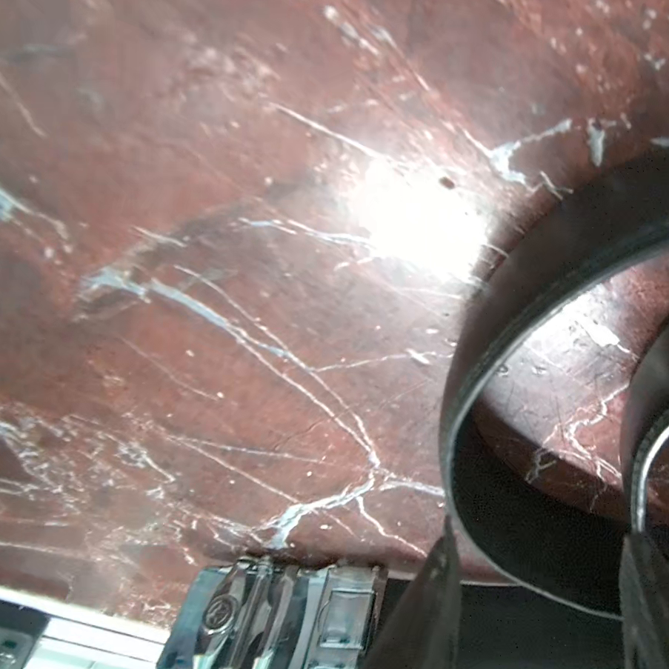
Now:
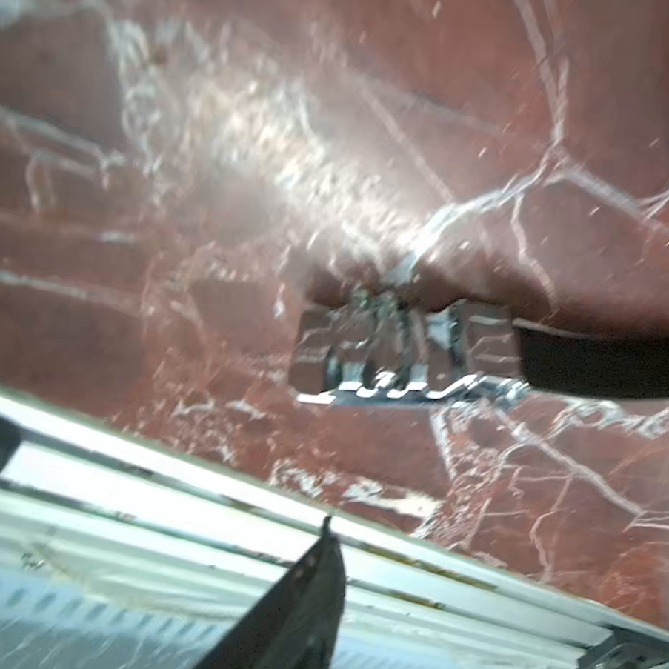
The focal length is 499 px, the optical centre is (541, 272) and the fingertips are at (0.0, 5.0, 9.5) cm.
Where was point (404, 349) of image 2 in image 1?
[261, 630]
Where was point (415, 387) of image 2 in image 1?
out of view
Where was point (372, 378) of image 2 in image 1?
out of view
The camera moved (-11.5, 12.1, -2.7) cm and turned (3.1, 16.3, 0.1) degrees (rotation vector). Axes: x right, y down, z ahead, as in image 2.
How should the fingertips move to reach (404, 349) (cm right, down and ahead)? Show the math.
Match in image 1: (261, 630)
Lens distortion: small
Without the rotation = (261, 630) rotated by (-3.1, -16.3, -0.1) degrees = (10, 774)
Disparity in y = 774 - 349 = 425 px
Pixels from centre = 774 - 272 = 502 px
Depth = (focal length * move down - pixels from centre * move ahead) / disparity = (499 * 12.1 - 502 * (-2.7)) / 425 = (6037.9 - (-1355.4)) / 425 = 7393.3 / 425 = 17.4 cm
Right of the camera ≈ -4.8 cm
Down from the camera ≈ 2.5 cm
From the fingertips = (right, down, depth) - fingertips = (-4.8, 2.5, 17.4) - (0.0, 5.0, 9.5) = (-4.8, -2.5, 7.9) cm
Between the fingers? no
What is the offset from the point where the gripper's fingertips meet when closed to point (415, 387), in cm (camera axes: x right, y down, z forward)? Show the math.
Match in image 1: out of view, so can't triangulate
Depth by eye ≈ 17.4 cm
Right of the camera ≈ -4.4 cm
Down from the camera ≈ 3.8 cm
From the fingertips = (right, down, depth) - fingertips = (-4.4, 3.8, 17.4) - (0.0, 5.0, 9.5) = (-4.4, -1.2, 7.9) cm
Between the fingers? no
